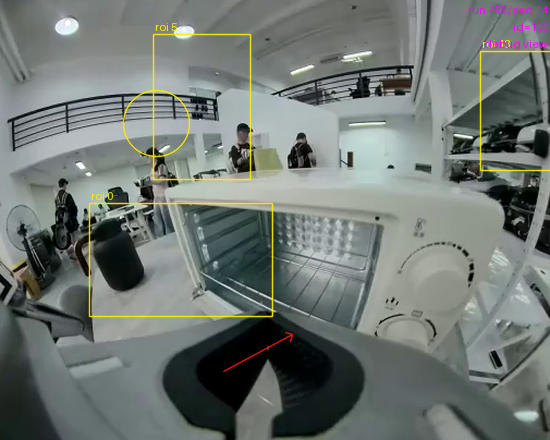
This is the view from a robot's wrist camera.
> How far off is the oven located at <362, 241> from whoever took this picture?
About 34.2 cm
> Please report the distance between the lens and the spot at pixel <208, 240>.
About 34.2 cm
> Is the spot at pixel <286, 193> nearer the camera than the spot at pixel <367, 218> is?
No
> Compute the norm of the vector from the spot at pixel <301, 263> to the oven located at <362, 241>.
About 16.7 cm
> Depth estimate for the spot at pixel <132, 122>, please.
About 307.1 cm
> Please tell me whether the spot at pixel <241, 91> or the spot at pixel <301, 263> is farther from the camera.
The spot at pixel <241, 91>
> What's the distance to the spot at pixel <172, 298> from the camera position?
About 36.2 cm
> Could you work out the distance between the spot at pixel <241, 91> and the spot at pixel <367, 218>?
About 529.8 cm
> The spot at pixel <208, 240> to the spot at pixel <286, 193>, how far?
About 26.9 cm
